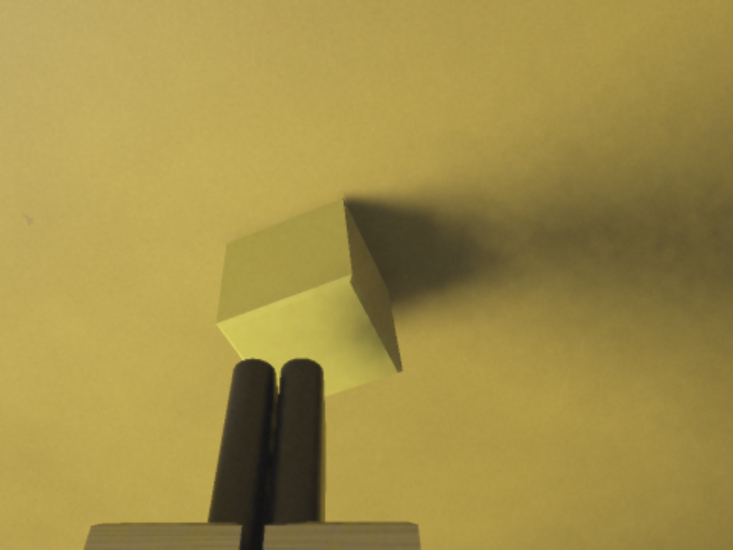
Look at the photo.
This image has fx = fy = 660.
What is the distance between the point at (579, 284) and the cube at pixel (310, 300), measured point to point? (Unit: mm)
Answer:
about 75 mm
How much more distant from the viewpoint is the point at (579, 284) than the cube at pixel (310, 300)? (Unit: mm)
Answer:
about 42 mm
please estimate depth for the point at (391, 61)
(Unit: mm)
Answer:
about 126 mm
What is the true 3D distance from the point at (666, 420) to the point at (266, 179)? (Unit: mm)
Answer:
about 142 mm
From the camera, how far is the point at (266, 179)? (Unit: mm)
Answer:
about 139 mm
Distance of the point at (8, 419) from the lens? (Unit: mm)
Answer:
about 177 mm
